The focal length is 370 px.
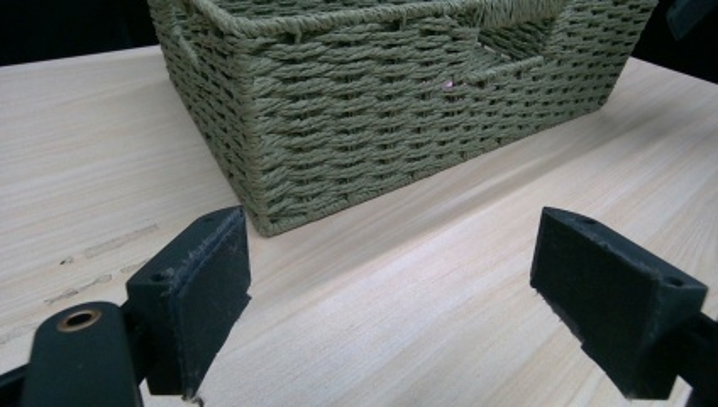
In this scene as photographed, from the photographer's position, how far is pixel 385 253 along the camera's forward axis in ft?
0.731

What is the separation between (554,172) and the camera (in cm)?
29.5

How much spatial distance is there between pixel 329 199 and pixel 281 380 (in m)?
0.109

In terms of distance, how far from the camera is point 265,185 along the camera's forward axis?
20.2 cm

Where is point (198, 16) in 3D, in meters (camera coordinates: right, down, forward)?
(-0.084, -0.098, 0.190)

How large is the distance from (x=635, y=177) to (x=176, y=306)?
0.349 metres

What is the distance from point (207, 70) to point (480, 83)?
0.581 feet

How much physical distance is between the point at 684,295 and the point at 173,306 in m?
0.090

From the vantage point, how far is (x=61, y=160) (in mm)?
270

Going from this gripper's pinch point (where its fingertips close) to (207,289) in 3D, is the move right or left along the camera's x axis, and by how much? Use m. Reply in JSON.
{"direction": "left", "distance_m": 0.041}

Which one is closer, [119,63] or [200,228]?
[200,228]

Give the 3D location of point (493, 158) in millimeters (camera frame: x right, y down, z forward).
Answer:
(111, -38, 305)

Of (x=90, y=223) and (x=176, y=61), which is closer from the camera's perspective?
(x=90, y=223)

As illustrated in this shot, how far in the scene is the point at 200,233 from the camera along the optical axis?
8.2 centimetres

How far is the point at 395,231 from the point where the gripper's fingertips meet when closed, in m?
0.124

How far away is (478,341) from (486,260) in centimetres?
5.6

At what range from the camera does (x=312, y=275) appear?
0.682 ft

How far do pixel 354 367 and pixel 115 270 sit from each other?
14.2 centimetres

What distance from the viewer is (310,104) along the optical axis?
0.190 metres

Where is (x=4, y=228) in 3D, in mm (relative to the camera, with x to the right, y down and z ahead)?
(-214, 15, 220)

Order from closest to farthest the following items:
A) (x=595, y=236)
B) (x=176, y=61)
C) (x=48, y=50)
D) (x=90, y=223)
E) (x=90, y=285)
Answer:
1. (x=595, y=236)
2. (x=90, y=285)
3. (x=90, y=223)
4. (x=176, y=61)
5. (x=48, y=50)

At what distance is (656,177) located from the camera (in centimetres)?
29.8

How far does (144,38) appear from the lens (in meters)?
1.078

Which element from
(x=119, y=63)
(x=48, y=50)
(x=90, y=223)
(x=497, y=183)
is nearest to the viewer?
(x=90, y=223)

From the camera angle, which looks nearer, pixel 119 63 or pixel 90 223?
pixel 90 223

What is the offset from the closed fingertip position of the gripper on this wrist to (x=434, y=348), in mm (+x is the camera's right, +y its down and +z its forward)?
(27, 64, 67)

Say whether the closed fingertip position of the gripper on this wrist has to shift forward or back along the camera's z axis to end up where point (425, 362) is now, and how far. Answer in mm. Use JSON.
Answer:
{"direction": "forward", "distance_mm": 61}
